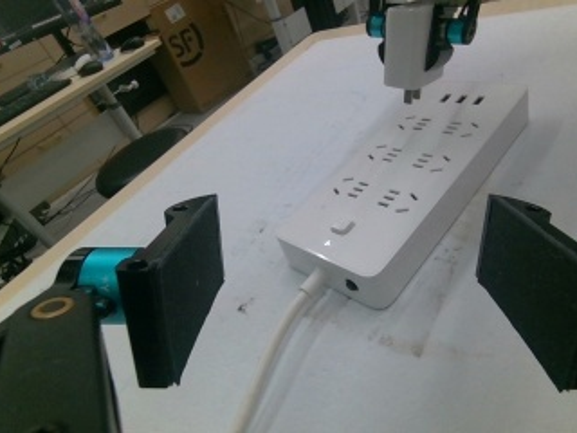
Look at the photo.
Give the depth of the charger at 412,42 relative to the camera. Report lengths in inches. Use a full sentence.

The charger at 412,42 lies at roughly 9.5 in from the camera.

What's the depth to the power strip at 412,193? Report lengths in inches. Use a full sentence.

Seen from the camera, the power strip at 412,193 lies at a depth of 9.5 in.

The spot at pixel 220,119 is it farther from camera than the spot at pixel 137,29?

Nope

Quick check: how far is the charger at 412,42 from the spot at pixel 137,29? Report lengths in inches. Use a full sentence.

The vector from the charger at 412,42 to the spot at pixel 137,29 has a length of 101.5 in.

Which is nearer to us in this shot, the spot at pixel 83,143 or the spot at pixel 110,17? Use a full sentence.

In the comparison between the spot at pixel 83,143 and the spot at pixel 110,17, the closer to the camera is the spot at pixel 83,143.

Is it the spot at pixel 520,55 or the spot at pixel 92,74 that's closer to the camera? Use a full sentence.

Weighing the spot at pixel 520,55 against the spot at pixel 92,74 for camera distance, the nearer is the spot at pixel 520,55.

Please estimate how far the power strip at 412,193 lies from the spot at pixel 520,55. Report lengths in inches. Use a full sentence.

In the real scene, the power strip at 412,193 and the spot at pixel 520,55 are separated by 10.4 in, point to point.

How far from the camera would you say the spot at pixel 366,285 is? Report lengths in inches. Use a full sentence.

The distance from the camera to the spot at pixel 366,285 is 8.3 in.

